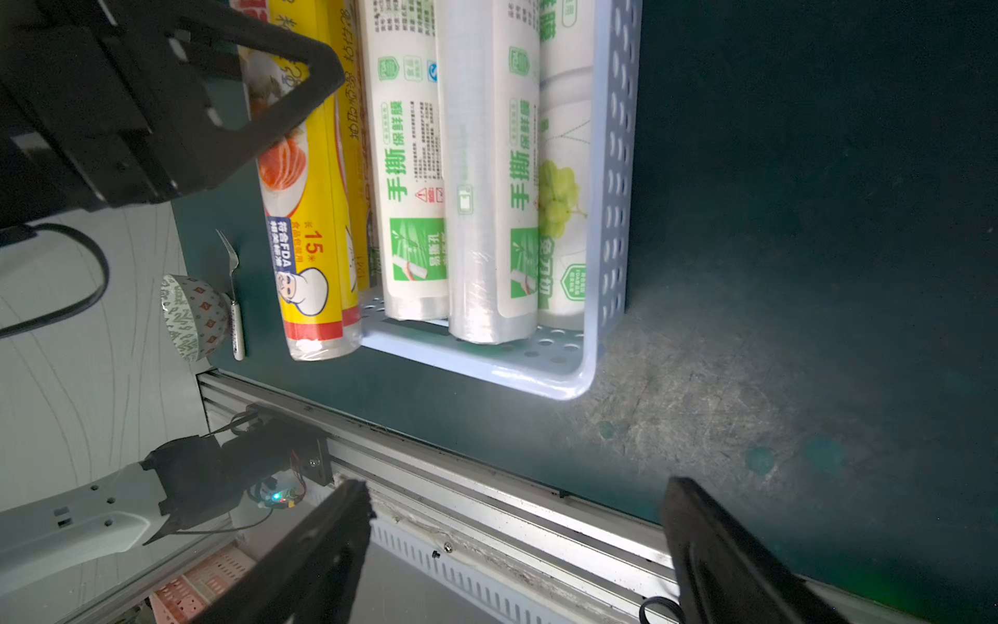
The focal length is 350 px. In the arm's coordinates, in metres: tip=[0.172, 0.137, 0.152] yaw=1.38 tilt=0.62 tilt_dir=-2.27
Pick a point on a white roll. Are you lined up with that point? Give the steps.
White roll: pixel (486, 33)
Going straight down, the gripper lands at: (639, 358)
Offset right in the picture ≈ -0.051 m
Offset up in the picture ≈ 0.145 m
Picture right, in the arm's axes = (cos(yaw), sin(yaw)) = (cos(1.38), sin(1.38)) = (0.190, 0.982)
Picture up, in the arm's axes = (-sin(yaw), cos(yaw)) = (-0.982, 0.190)
Move = offset right · picture right + offset up · picture up = -0.051 · (0.190, 0.982) + 0.145 · (-0.982, 0.190) = (-0.152, -0.023) m
New position = tip + move = (0.172, 0.137) + (-0.152, -0.023) = (0.020, 0.114) m
Distance to move = √((-0.152)² + (-0.023)²) = 0.154 m
Lined up (within 0.02 m)? 0.154 ≥ 0.02, so no
